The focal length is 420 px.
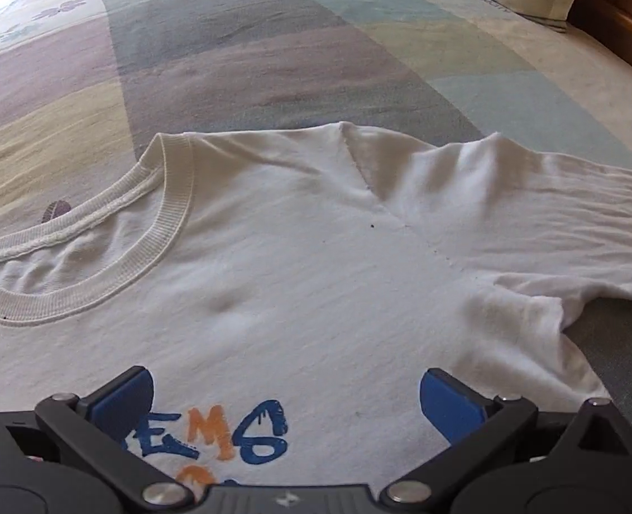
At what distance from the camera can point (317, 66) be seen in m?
0.331

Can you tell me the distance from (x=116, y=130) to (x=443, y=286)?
0.793 ft

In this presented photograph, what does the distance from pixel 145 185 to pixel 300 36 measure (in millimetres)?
240

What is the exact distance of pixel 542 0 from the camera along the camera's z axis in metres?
0.480

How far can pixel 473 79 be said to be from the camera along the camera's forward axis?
343mm

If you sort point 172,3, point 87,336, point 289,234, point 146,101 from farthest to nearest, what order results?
point 172,3
point 146,101
point 289,234
point 87,336

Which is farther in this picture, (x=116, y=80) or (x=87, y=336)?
(x=116, y=80)

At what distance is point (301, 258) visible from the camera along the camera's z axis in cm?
20.4

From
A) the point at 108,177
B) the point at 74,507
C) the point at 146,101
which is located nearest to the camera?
the point at 74,507

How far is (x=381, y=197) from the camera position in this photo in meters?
0.232

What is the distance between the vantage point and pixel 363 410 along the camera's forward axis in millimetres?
159

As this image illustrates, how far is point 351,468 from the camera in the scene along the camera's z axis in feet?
0.475

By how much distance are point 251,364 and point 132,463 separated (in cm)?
10.7

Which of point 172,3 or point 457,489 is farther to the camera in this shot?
point 172,3

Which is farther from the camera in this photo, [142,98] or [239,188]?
[142,98]

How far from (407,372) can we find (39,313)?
7.12 inches

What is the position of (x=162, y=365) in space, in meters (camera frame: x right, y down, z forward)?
(-0.066, 0.047, 0.168)

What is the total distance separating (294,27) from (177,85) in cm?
15.7

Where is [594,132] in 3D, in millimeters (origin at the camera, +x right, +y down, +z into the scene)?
(265, -119, 317)

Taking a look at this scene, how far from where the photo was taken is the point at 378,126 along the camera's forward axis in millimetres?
282

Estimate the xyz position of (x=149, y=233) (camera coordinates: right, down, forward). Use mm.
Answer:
(-89, -13, 211)

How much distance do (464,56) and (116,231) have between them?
0.366 metres

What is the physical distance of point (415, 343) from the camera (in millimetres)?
177
